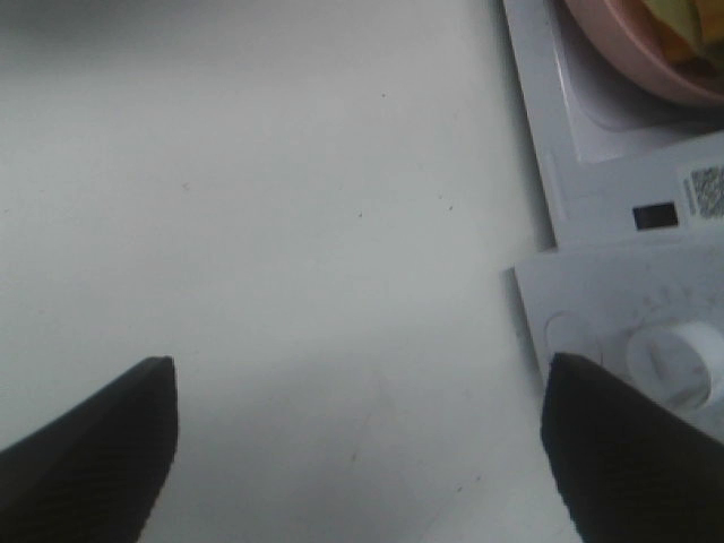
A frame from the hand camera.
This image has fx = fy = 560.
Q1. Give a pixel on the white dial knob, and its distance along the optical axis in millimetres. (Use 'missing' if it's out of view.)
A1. (679,362), 221 millimetres

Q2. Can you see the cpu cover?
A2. no

